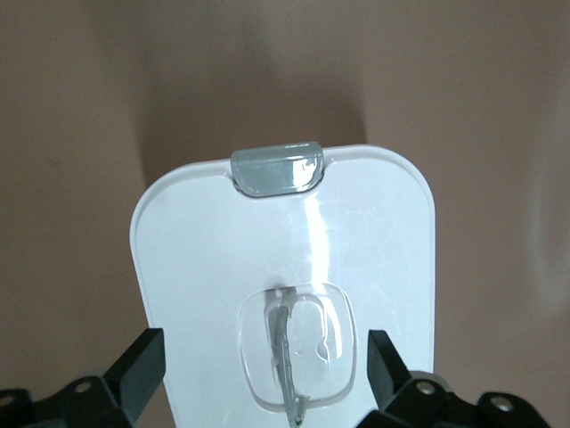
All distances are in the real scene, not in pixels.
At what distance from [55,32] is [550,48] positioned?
1.730 feet

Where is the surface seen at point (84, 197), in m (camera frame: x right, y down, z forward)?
(-0.232, -0.023, 0.390)

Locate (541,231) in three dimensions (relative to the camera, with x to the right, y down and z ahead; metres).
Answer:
(0.323, 0.017, 0.436)

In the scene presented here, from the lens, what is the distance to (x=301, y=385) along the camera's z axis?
305 mm

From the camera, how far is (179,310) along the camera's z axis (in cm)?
27.4

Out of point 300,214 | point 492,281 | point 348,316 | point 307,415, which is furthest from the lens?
point 492,281

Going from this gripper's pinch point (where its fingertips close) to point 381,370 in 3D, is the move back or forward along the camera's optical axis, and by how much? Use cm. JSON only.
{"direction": "back", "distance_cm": 3.9}

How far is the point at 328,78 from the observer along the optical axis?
375 mm

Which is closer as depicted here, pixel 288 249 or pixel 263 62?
pixel 288 249

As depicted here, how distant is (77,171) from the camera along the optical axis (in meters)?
0.382

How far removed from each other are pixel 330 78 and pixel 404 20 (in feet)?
0.319

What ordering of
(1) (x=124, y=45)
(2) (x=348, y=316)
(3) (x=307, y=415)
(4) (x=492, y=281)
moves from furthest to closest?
(4) (x=492, y=281)
(1) (x=124, y=45)
(3) (x=307, y=415)
(2) (x=348, y=316)

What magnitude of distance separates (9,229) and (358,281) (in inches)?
15.61

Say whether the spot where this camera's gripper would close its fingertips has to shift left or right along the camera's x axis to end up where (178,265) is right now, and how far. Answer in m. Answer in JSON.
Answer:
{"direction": "left", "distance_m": 0.073}

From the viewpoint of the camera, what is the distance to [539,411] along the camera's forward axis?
52.5cm

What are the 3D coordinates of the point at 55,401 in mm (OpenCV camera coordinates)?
(-70, 55, 103)

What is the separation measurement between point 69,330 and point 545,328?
64.3cm

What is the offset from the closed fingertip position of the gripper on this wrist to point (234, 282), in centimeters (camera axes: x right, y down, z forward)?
(-3.1, -1.2, 10.6)

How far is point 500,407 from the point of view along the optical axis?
0.092 meters

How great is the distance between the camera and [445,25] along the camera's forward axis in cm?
36.8

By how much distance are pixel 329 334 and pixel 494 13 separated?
37.7cm

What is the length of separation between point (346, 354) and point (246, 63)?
0.305 metres

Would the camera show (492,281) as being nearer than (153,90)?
No

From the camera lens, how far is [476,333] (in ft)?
1.568

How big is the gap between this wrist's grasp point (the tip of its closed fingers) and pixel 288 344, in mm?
115

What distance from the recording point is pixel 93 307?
42.7 cm

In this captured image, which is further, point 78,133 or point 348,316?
point 78,133
